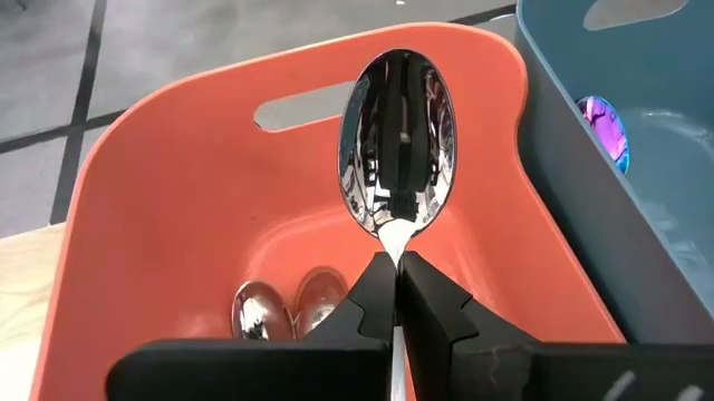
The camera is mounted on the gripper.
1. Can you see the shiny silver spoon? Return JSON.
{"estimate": true}
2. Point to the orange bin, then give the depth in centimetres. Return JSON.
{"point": [167, 223], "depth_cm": 18}
